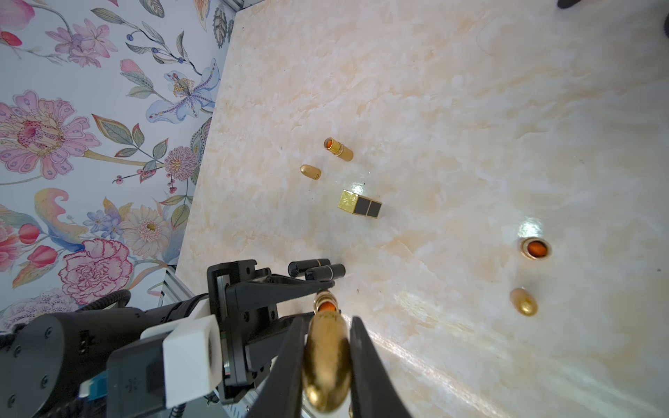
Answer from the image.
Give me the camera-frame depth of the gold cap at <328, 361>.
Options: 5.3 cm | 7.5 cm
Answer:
7.5 cm
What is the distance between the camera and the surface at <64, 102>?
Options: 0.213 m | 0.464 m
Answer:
0.464 m
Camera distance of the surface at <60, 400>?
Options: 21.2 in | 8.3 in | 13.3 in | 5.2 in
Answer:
5.2 in
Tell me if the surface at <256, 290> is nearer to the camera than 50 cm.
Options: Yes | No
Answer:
Yes
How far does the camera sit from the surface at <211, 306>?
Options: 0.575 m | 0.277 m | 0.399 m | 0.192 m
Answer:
0.192 m
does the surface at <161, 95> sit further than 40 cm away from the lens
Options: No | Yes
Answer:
Yes
